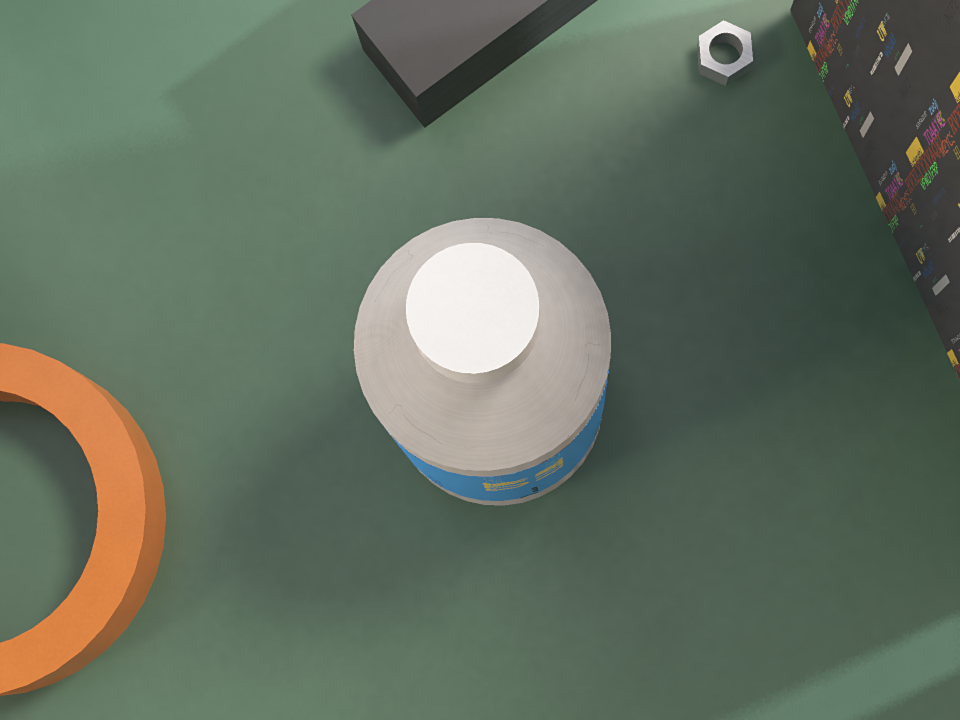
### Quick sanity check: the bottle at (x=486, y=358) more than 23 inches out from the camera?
Nope.

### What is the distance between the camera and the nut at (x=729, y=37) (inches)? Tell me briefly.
Its depth is about 19.7 inches.

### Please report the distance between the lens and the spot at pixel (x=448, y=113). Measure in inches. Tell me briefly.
Somewhere near 19.9 inches.

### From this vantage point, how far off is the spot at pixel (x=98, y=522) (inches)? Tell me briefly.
Its depth is about 18.3 inches.

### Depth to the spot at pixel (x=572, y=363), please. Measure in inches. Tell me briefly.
I'd say 15.1 inches.

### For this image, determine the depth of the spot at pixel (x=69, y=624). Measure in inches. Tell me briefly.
18.1 inches or so.

